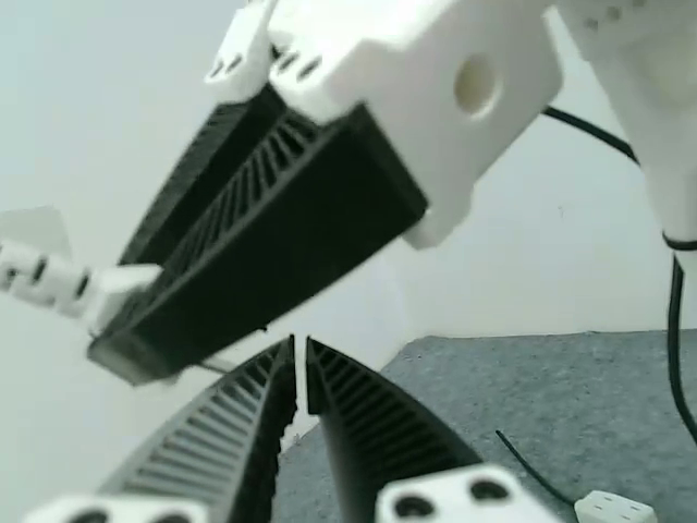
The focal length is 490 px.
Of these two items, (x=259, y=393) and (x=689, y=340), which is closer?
(x=259, y=393)

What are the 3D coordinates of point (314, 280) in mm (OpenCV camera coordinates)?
(-6, 3, 86)

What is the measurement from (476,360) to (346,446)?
2.213ft

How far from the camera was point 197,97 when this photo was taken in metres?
0.644

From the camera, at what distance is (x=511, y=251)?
0.720 m

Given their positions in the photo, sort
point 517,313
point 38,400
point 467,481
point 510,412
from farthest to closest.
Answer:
point 517,313 → point 510,412 → point 38,400 → point 467,481

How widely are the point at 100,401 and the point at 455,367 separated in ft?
1.538

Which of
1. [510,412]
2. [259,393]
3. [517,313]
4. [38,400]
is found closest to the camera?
[259,393]

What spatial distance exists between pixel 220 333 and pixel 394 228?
37 millimetres

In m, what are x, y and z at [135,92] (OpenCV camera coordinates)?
(-0.249, -0.202, 0.584)

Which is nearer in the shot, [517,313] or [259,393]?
[259,393]

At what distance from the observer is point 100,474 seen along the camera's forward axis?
49.9 centimetres

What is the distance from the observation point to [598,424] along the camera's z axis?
1.621 feet

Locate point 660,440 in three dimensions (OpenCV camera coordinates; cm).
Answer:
(28.4, 16.1, 44.3)

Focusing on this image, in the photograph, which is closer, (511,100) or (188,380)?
(511,100)

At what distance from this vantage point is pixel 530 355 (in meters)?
0.681

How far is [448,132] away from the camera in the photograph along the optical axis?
0.084 meters

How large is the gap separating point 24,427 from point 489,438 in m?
0.463

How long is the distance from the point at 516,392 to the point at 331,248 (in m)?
0.585

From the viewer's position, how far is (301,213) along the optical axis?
80mm

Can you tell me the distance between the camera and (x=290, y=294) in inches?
3.40

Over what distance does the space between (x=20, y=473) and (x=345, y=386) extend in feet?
1.595

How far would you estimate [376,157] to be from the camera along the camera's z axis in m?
0.077
